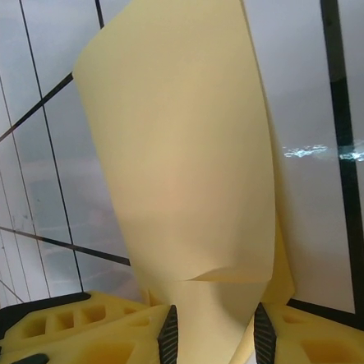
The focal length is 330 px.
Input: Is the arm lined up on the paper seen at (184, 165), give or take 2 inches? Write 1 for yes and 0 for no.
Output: 1
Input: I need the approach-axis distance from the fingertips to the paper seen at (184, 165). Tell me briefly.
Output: The paper seen at (184, 165): 1.5 inches.
